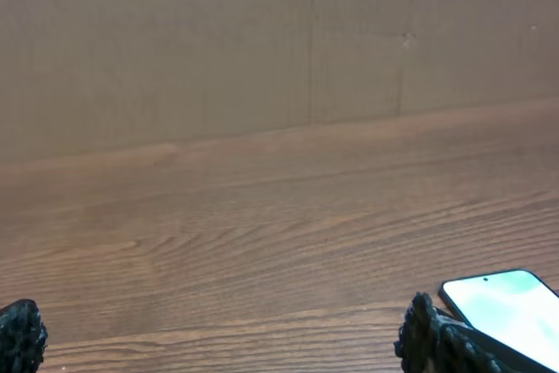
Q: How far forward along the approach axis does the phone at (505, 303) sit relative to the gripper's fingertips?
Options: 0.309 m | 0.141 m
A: 0.141 m
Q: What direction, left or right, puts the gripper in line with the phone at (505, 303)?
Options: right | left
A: right
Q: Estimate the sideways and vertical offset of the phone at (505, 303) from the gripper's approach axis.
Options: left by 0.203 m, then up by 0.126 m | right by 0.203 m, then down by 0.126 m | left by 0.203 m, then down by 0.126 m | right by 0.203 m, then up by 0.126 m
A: right by 0.203 m, then down by 0.126 m
